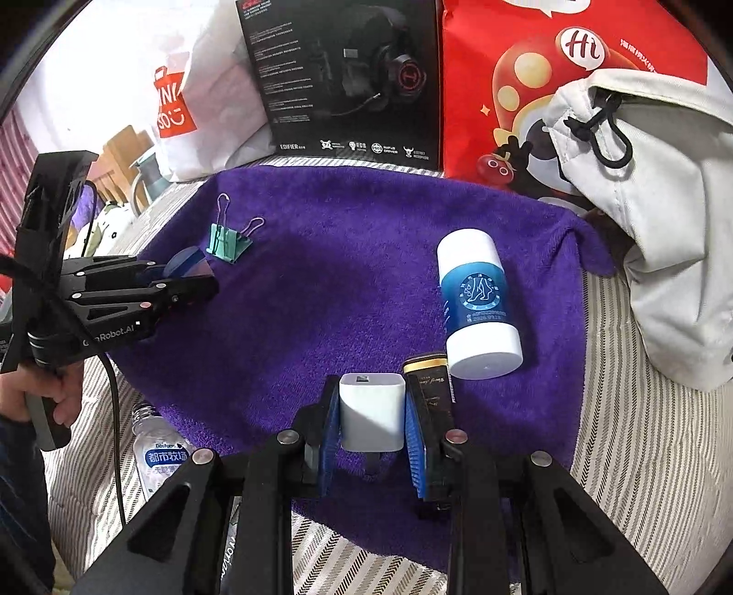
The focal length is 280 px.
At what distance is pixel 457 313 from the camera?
0.12 meters

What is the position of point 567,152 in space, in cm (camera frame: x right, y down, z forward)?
(12.2, -9.9, 12.3)

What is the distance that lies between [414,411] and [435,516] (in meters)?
0.06

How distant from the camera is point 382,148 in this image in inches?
10.01

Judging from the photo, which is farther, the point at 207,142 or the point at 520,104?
the point at 207,142

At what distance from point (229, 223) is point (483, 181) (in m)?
0.24

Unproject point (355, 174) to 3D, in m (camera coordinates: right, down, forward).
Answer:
(-0.013, -0.105, 0.198)

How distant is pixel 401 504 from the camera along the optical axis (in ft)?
0.34

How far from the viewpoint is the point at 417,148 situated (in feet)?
0.79

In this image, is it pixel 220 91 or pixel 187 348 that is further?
pixel 220 91

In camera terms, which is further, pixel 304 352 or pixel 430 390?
pixel 304 352

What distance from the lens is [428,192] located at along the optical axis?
0.602 ft

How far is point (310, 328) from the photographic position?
164 millimetres

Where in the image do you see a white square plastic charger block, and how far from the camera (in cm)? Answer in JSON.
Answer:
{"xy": [372, 410], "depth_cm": 10.3}

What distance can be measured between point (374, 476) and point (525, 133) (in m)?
0.24

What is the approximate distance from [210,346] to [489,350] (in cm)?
16.7

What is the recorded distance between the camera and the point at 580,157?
112 millimetres

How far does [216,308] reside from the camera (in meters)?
0.18
